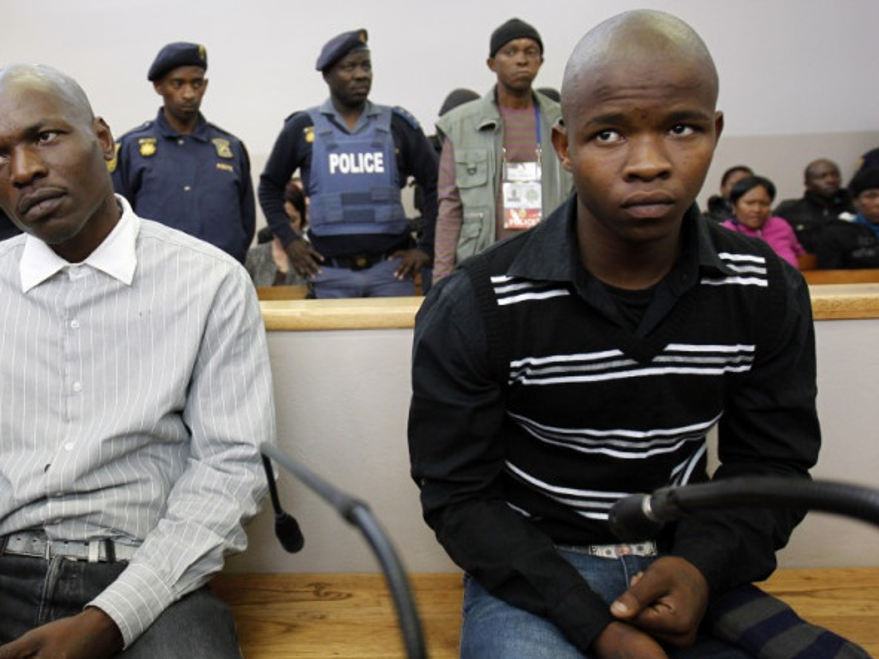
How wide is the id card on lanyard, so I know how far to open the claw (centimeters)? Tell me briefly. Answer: 11cm wide.
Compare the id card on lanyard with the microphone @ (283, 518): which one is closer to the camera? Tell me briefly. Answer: The microphone, by the look of it.
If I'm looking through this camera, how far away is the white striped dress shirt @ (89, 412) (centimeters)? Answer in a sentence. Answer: The camera is 154cm from the white striped dress shirt @ (89, 412).
